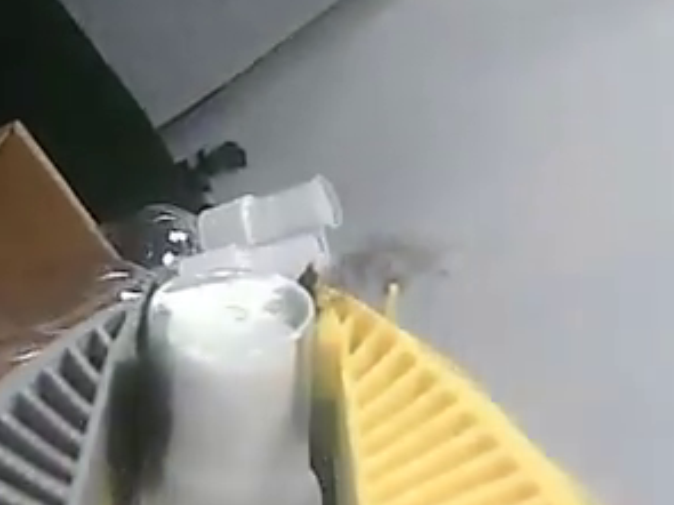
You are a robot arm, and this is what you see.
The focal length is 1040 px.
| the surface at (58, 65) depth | 0.49 m |
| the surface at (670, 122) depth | 1.21 m |
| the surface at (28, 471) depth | 0.10 m |
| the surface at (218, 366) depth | 0.12 m |
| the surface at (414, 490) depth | 0.10 m |
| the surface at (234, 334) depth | 0.12 m |
